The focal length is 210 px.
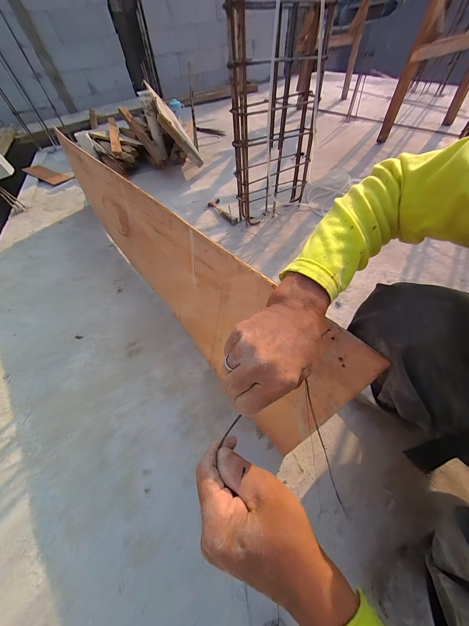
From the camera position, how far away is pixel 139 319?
763mm

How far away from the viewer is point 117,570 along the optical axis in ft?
1.29

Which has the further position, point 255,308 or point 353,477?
point 353,477

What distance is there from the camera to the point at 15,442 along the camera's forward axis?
1.828ft

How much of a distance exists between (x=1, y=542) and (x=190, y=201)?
143.8 centimetres

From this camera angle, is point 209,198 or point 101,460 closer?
point 101,460

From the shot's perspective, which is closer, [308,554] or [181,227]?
[308,554]

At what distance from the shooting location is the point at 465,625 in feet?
0.45

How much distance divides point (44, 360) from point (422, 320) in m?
0.97

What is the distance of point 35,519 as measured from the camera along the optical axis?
1.506 ft

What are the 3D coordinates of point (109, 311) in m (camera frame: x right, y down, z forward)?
(-0.491, -0.004, 0.813)

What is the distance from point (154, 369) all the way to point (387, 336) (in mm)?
608

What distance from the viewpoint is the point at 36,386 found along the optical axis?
0.65 meters

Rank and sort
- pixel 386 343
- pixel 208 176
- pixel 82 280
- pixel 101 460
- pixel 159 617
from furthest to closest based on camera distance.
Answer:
pixel 208 176
pixel 82 280
pixel 101 460
pixel 159 617
pixel 386 343

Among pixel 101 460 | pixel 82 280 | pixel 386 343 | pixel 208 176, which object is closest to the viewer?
pixel 386 343

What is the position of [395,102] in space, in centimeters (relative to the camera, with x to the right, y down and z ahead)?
(95.3, -124.1, 122.9)

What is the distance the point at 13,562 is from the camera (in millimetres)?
420

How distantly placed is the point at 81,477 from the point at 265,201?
1.26 metres

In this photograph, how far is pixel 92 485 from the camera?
485 millimetres

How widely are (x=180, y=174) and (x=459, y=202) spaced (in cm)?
176.8

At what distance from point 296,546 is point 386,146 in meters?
2.00

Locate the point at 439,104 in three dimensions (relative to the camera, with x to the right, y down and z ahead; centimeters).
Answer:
(168.0, -170.6, 170.3)

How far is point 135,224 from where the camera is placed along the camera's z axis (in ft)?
2.18
